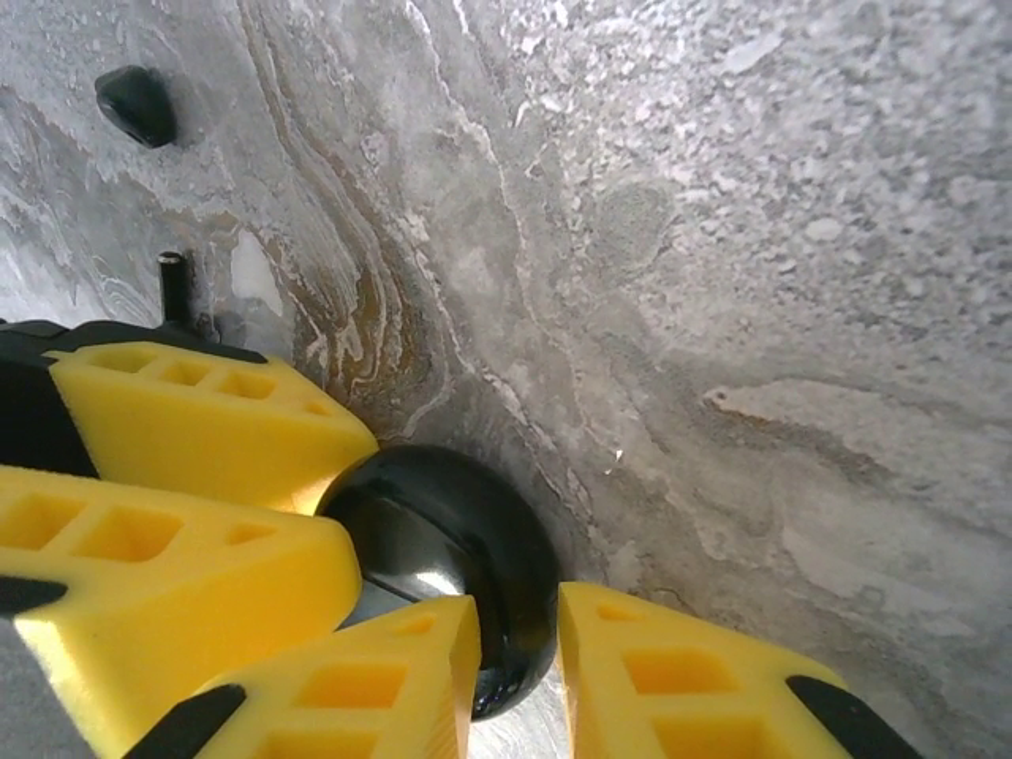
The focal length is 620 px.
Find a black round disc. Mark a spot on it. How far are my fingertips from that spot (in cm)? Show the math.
Where the fingertips would meet: pixel (515, 614), depth: about 9.3 cm
Black round disc: pixel (437, 525), depth: about 9.7 cm
Forward = object depth - fingertip depth = 9.7 - 9.3 = 0.4 cm
Right of the fingertips: about -1.2 cm
Down from the fingertips: about -1.3 cm
Straight-line distance = sqrt(forward^2 + right^2 + down^2) = sqrt(0.4^2 + (-1.2)^2 + (-1.3)^2) = 1.8 cm
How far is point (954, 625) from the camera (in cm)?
6.9
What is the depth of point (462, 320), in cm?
10.4
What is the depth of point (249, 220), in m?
0.138
